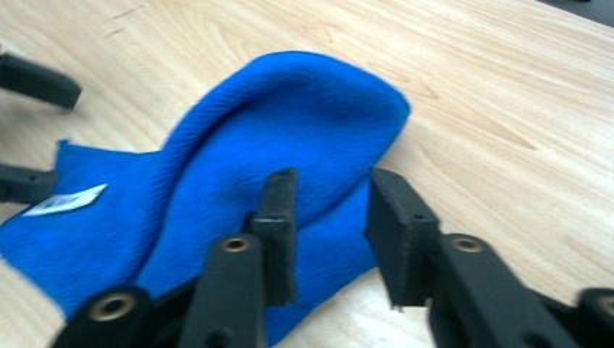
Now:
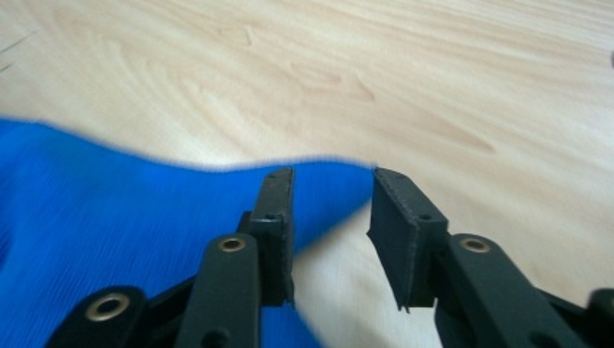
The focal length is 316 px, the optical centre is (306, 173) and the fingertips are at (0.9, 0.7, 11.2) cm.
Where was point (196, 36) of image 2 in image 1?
[285, 29]
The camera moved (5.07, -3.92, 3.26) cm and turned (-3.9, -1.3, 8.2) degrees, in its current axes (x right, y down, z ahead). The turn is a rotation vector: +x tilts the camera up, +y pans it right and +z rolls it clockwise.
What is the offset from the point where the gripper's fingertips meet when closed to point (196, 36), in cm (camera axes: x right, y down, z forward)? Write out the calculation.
Same point in image 1: (285, 29)
Lens distortion: small
With the camera's turn undone = (285, 29) rotated by (3.9, 1.3, -8.2) degrees = (269, 7)
Parallax in x = 269 - 196 = 73 px
Pixels from centre = 269 - 306 = -37 px
Depth = (focal length × move right - pixels from centre × move ahead) / parallax = (316 × 5.07 - (-37) × 3.26) / 73 = (1602.12 - (-120.62)) / 73 = 1722.74 / 73 = 23.6 cm
Right of the camera = (x - centre x) × depth / focal length = (196 - 306) × 23.6 / 316 = -8.2 cm
Down from the camera = (y - centre y) × depth / focal length = (36 - 173) × 23.6 / 316 = -10.2 cm
From the fingertips = (right, down, depth) - fingertips = (-8.2, -10.2, 23.6) - (0.9, 0.7, 11.2) = (-9.1, -10.9, 12.4) cm
Between the fingers? no
